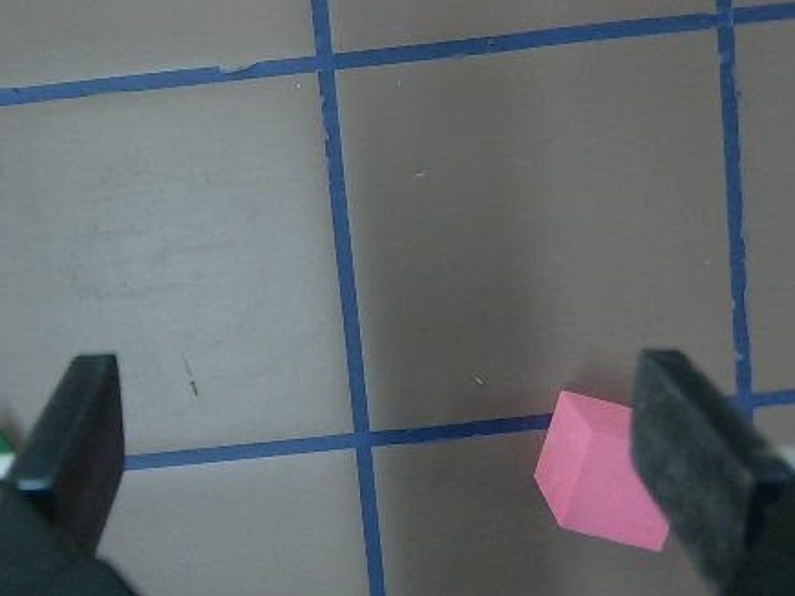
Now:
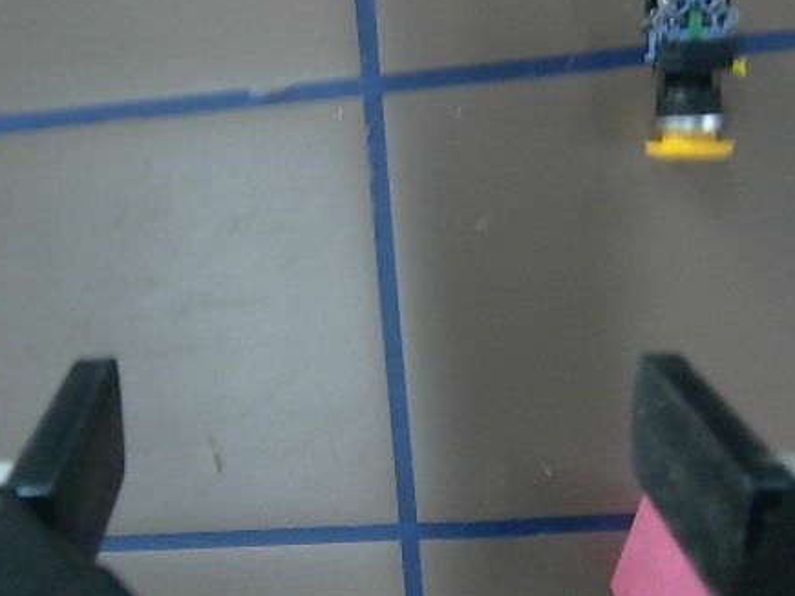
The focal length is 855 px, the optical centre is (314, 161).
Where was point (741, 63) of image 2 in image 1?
[625, 43]
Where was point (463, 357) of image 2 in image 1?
[403, 292]
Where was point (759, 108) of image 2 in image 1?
[639, 80]
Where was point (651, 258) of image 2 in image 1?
[556, 204]
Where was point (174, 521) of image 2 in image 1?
[154, 447]
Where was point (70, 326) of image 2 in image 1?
[60, 276]
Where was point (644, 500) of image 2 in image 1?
[552, 406]
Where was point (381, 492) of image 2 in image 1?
[337, 407]
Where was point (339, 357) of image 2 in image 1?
[298, 295]
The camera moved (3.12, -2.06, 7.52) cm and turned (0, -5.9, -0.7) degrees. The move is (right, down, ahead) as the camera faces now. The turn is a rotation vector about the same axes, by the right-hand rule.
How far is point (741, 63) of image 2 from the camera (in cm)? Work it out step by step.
Same point in image 1: (625, 43)
Lens distortion: small
With the camera's turn undone = (625, 43) rotated by (0, 5.9, 0.7) degrees = (730, 42)
Parallax in y = 42 - 63 = -21 px
Pixels from centre = 42 - 161 = -119 px
Depth = (focal length * move down - pixels from centre * move ahead) / parallax = (855 * (-2.06) - (-119) * 7.52) / (-21) = (-1761.3 - (-894.88)) / (-21) = -866.42 / (-21) = 41.3 cm
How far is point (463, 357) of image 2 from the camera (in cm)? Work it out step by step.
Same point in image 1: (403, 292)
Lens distortion: small
With the camera's turn undone = (403, 292) rotated by (0, 5.9, 0.7) degrees = (492, 296)
Parallax in y = 296 - 357 = -61 px
Pixels from centre = 296 - 161 = 135 px
Depth = (focal length * move down - pixels from centre * move ahead) / parallax = (855 * (-2.06) - 135 * 7.52) / (-61) = (-1761.3 - 1015.2) / (-61) = -2776.5 / (-61) = 45.5 cm
